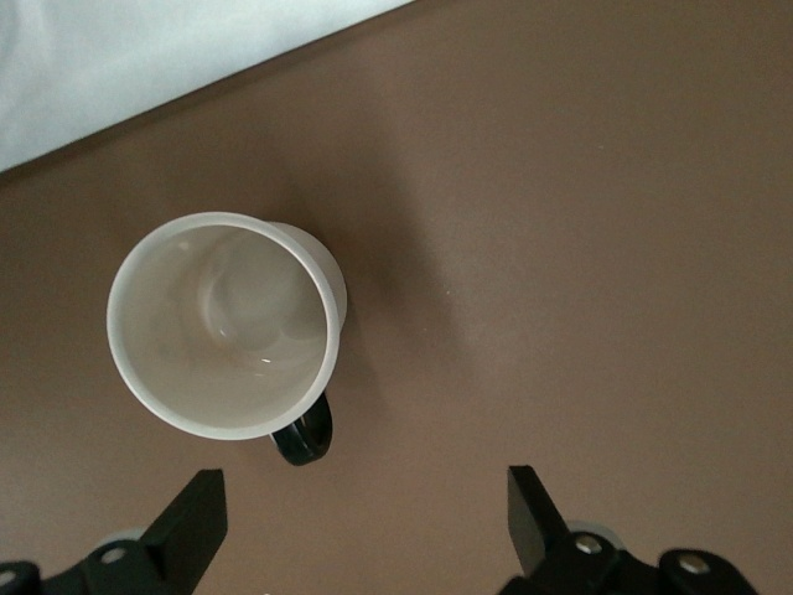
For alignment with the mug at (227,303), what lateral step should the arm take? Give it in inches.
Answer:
3.5 to the left
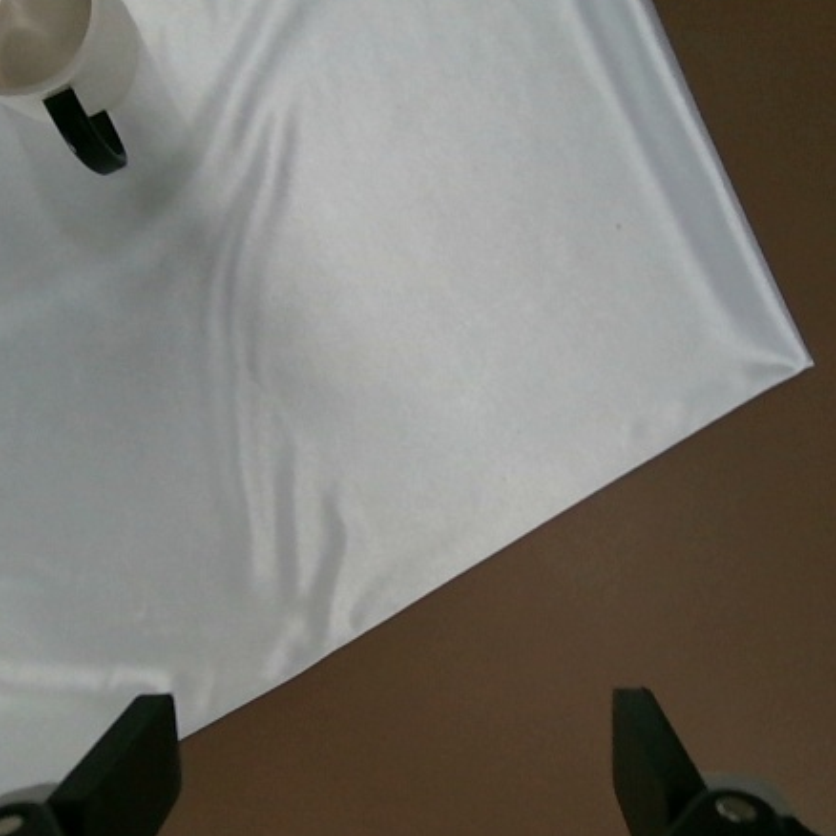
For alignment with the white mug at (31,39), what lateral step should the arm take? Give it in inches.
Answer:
8.7 to the left
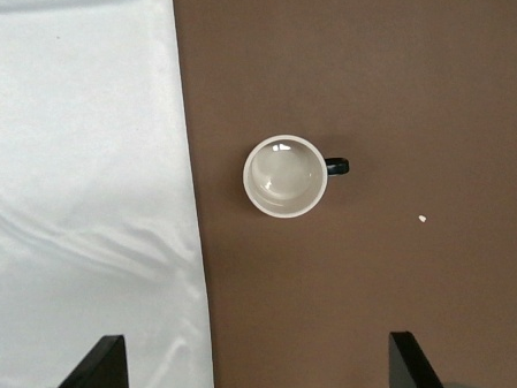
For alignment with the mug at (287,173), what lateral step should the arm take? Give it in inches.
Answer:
0.5 to the right
